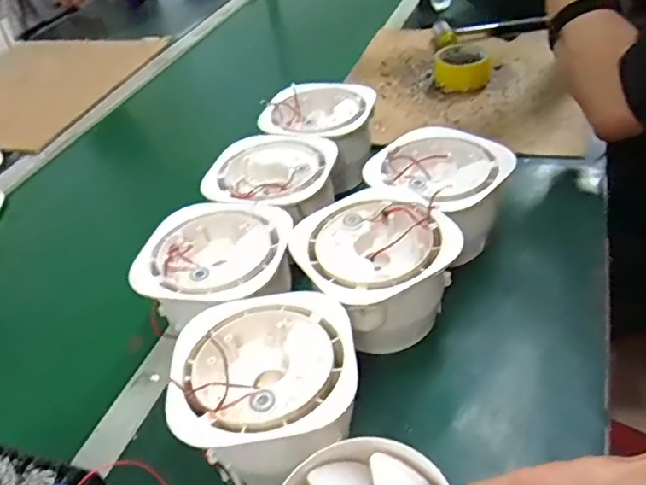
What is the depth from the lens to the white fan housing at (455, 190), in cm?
62.5
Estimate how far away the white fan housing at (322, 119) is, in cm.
74.5
